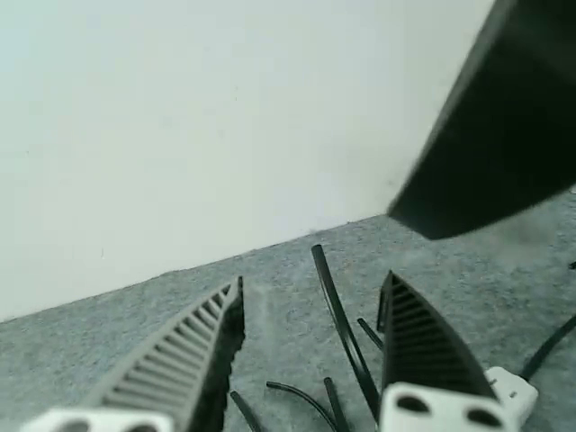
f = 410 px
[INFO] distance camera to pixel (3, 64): 39.0 cm
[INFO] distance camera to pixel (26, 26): 38.2 cm
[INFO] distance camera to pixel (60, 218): 45.5 cm
